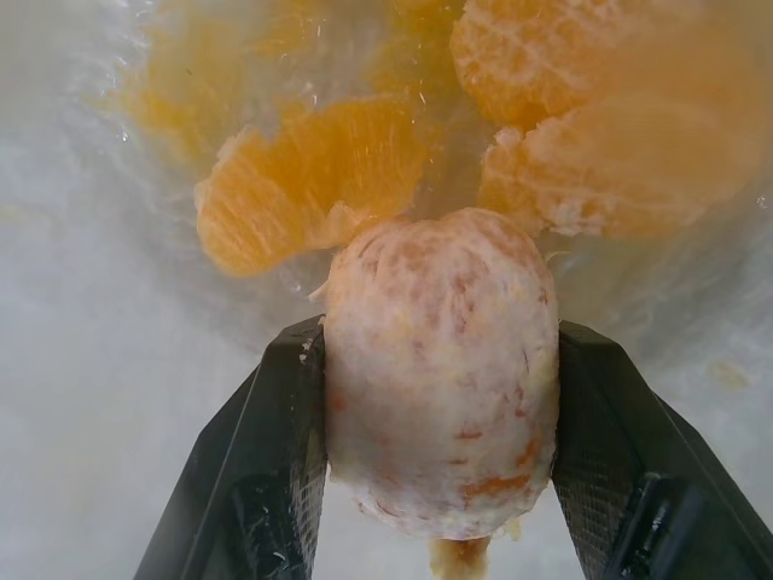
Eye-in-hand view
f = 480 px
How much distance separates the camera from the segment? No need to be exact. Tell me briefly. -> Somewhere near 7cm.
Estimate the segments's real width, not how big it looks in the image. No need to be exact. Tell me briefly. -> roughly 2cm
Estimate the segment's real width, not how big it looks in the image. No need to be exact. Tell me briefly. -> Somewhere near 4cm.
